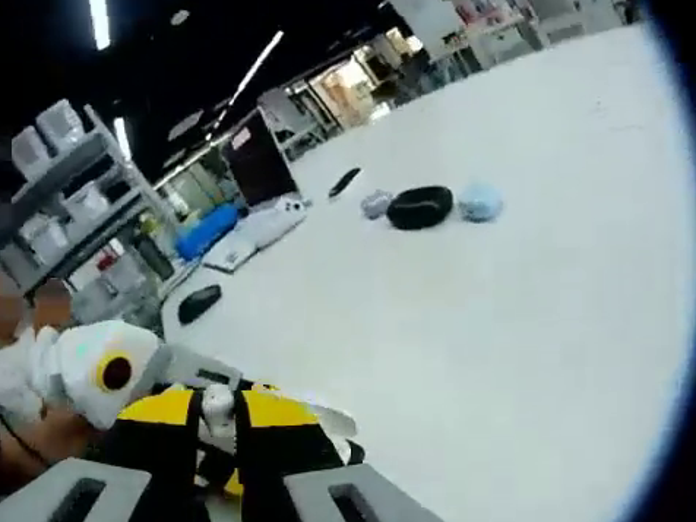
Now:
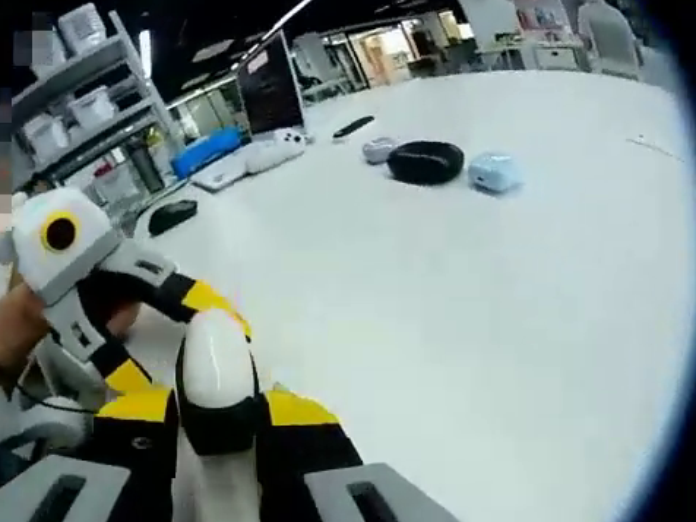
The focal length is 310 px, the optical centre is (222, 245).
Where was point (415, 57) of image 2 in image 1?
[375, 84]
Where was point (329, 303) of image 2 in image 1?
[372, 355]
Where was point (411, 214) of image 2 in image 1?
[418, 260]
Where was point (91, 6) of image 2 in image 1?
[65, 102]
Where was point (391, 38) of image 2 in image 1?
[348, 72]
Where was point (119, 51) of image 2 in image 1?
[100, 144]
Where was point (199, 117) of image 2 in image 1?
[185, 192]
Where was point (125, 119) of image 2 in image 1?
[119, 210]
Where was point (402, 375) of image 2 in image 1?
[444, 392]
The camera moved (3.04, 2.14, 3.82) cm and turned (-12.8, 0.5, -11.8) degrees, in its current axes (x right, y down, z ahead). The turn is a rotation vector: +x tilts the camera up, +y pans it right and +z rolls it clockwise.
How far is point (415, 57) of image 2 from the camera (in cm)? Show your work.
In image 1: (375, 84)
Lens distortion: too large to triangulate
Depth by eye ≈ 389.0 cm
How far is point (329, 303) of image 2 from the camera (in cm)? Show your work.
In image 1: (372, 355)
Lens distortion: too large to triangulate
Depth by eye ≈ 18.7 cm
